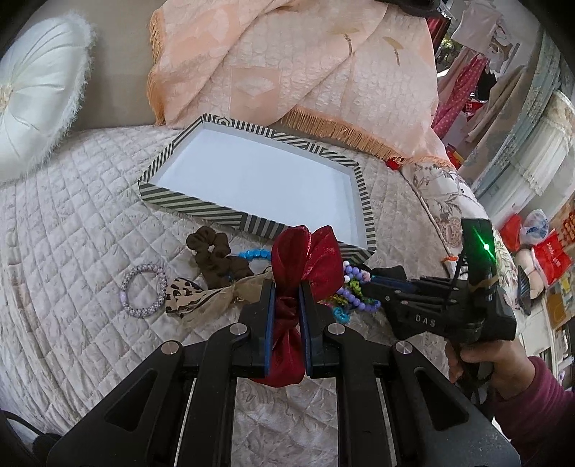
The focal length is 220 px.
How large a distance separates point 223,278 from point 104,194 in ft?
0.757

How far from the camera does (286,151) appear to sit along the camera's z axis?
0.419 m

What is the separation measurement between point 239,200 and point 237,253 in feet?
0.278

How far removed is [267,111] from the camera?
401 millimetres

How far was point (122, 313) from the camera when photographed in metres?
0.169

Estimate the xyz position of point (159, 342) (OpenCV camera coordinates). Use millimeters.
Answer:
(-119, 102, 168)

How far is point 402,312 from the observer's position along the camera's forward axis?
0.169 meters

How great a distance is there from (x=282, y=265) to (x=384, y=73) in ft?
1.836

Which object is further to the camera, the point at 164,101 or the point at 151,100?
the point at 164,101

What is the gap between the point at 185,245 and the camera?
0.243 meters

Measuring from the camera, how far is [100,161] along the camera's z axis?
0.273 m

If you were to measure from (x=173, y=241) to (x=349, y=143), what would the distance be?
0.478 metres

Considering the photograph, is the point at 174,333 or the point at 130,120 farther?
the point at 130,120

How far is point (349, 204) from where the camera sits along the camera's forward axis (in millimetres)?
383

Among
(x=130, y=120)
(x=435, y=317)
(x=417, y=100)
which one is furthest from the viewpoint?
(x=417, y=100)

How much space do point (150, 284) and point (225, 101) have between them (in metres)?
0.369

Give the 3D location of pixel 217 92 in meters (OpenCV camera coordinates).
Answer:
(-0.134, -0.289, 0.365)

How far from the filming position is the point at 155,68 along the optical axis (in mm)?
261

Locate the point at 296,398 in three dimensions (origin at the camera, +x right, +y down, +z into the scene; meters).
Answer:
(0.011, 0.158, 0.173)

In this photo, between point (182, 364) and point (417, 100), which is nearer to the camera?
point (182, 364)

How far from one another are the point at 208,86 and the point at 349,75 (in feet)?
0.981

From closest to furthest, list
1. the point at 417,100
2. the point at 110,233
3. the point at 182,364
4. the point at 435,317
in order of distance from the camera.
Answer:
the point at 182,364, the point at 435,317, the point at 110,233, the point at 417,100

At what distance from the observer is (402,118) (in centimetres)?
49.3
